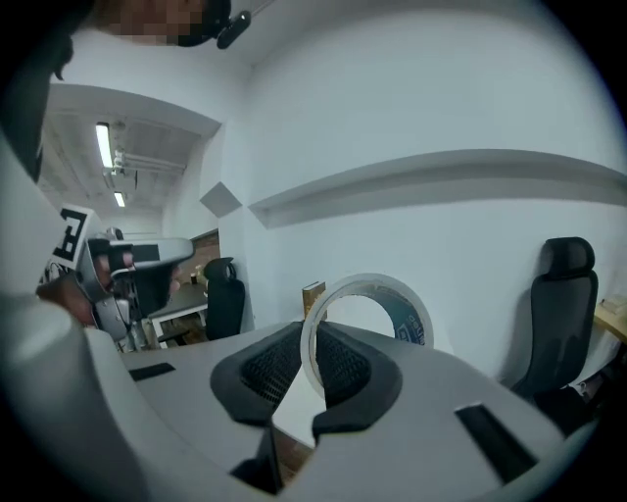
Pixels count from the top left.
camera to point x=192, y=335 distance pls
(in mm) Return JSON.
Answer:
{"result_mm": 1626}
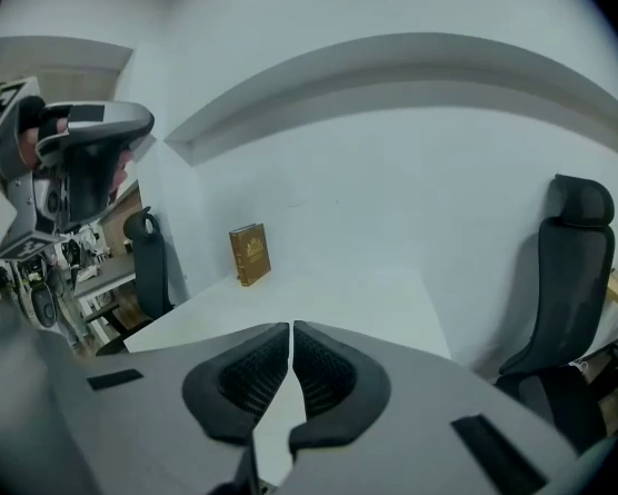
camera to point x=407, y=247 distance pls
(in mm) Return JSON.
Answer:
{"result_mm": 523}
